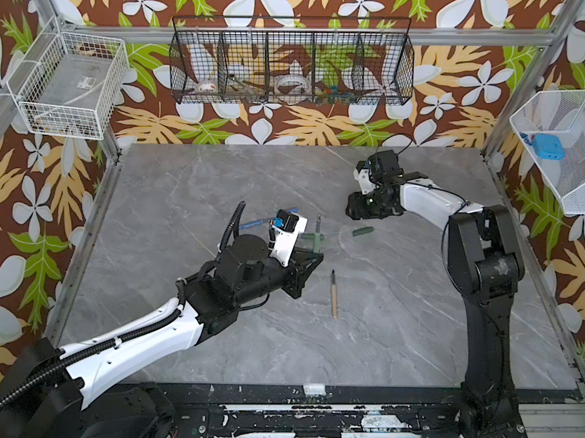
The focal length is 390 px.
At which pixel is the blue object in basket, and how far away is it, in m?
(549, 146), 0.872 m
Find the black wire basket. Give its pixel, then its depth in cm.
(223, 59), 98.6 cm
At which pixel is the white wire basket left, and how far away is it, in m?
(69, 84), 0.874 m
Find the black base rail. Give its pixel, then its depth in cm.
(213, 417), 77.2 cm
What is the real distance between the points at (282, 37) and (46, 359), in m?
0.794
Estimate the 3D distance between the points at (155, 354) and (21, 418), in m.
0.151
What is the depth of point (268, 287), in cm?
66.2
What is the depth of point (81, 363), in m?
0.443
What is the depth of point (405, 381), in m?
0.810
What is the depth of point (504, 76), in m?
1.067
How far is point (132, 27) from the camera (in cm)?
94.3
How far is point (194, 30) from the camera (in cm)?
92.8
